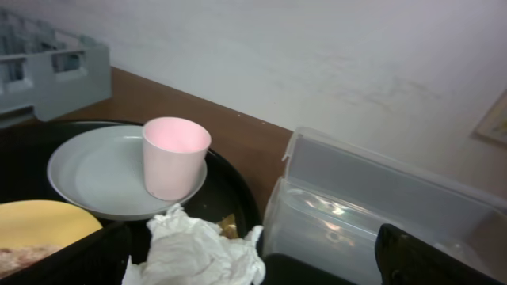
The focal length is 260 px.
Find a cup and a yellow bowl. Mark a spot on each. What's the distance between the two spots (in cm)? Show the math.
Cup: at (177, 139), depth ≈ 32.6 cm
Yellow bowl: at (40, 222), depth ≈ 21.9 cm
Offset across the image ≈ 11.4 cm
Depth offset = 32.6 - 21.9 = 10.7 cm
Straight-line distance = sqrt(offset across the image^2 + depth offset^2) = sqrt(11.4^2 + 10.7^2) = 15.6 cm
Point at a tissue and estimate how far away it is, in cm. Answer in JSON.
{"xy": [196, 257], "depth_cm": 22.4}
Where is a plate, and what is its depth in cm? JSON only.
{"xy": [96, 175], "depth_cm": 32.7}
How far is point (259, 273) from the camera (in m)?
0.218
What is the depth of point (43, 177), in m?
0.302
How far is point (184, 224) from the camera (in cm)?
26.2
